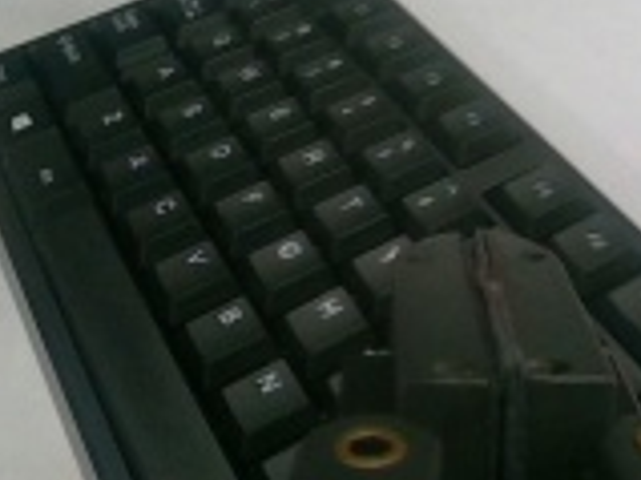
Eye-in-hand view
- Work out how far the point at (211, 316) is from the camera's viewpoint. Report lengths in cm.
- 18.9 cm
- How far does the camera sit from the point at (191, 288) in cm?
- 19.4 cm
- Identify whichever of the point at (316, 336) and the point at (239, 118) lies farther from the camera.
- the point at (239, 118)
